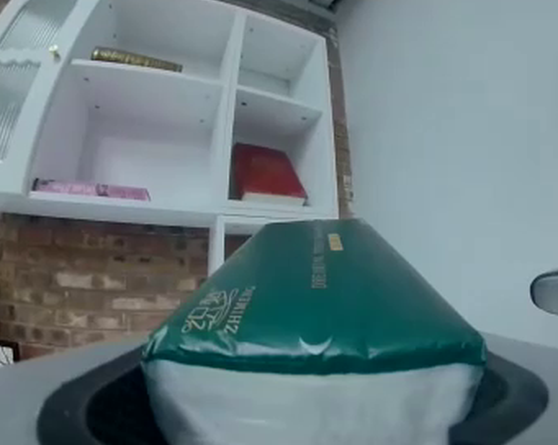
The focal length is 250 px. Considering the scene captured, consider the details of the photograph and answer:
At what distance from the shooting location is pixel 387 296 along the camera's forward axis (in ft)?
0.23

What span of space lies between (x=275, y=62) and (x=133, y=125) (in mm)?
559

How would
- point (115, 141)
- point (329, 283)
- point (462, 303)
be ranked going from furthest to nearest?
point (115, 141) → point (462, 303) → point (329, 283)

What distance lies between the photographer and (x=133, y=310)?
693 mm

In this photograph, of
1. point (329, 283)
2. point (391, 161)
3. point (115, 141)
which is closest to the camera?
point (329, 283)

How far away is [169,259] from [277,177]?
42.5 centimetres

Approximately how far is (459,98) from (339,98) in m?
0.64

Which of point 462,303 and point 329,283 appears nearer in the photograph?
point 329,283

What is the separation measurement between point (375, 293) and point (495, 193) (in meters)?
0.71

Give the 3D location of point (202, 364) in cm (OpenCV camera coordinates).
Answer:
(-2.3, 4.2, 6.7)

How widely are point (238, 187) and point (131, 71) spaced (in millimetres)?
388

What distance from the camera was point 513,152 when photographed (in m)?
0.47

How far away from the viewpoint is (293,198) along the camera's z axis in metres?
0.63

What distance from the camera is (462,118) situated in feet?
1.97

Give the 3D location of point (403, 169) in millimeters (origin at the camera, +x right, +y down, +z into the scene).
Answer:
(451, -193, 816)

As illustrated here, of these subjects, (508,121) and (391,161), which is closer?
(508,121)

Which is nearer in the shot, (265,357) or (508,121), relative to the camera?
(265,357)

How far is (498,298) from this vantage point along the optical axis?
19.52 inches

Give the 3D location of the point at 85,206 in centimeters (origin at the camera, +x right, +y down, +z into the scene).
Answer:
(-40.4, -2.8, 45.3)

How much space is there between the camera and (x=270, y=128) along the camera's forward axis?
763mm

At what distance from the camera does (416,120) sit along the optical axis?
761 mm

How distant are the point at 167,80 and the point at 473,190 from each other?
2.866 ft

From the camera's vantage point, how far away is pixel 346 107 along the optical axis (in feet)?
3.73
